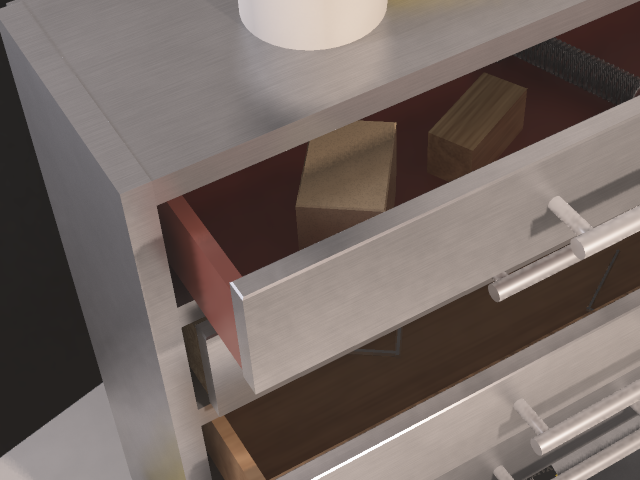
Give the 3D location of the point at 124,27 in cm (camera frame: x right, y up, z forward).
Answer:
(-9.9, 10.8, 59.9)

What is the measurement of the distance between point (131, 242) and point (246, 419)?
236mm

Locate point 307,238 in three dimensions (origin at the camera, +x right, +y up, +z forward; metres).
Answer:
(-0.006, 0.001, 0.572)

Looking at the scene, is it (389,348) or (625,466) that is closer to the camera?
(389,348)

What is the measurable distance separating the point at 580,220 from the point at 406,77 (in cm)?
10.7

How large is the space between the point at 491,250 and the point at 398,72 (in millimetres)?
96

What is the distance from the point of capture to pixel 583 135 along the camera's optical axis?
55.4 cm

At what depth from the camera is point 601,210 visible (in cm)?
60.0

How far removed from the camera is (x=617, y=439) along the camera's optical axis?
92.2 cm

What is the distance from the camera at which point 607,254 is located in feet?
2.70

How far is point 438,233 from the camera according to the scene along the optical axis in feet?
1.76

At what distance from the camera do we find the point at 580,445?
0.82m

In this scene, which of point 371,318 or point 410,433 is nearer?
point 371,318

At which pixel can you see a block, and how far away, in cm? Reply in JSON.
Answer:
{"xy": [476, 128], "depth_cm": 61.7}

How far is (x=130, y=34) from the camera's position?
23.41 inches

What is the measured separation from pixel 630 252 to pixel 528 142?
210 millimetres

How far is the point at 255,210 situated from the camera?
2.045 feet

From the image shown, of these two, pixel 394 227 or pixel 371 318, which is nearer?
pixel 394 227
